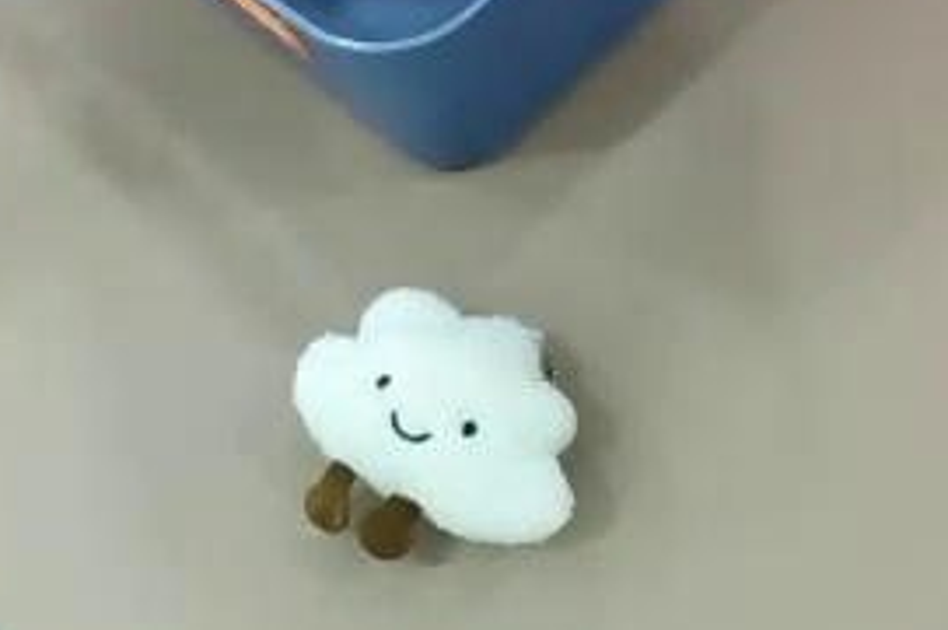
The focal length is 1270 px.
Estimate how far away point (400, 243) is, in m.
0.467
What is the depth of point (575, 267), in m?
0.453
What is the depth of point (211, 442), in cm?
45.5
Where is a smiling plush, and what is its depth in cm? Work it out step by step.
Pixel: (432, 407)
Edge pixels: (308, 432), (573, 406)
Size in pixels = sqrt((573 - 308)^2 + (432 - 406)^2) = 266 px
Real size: about 8.8 cm
Depth = focal length * real size / size in pixels = 1270 * 8.8 / 266 = 42.0 cm
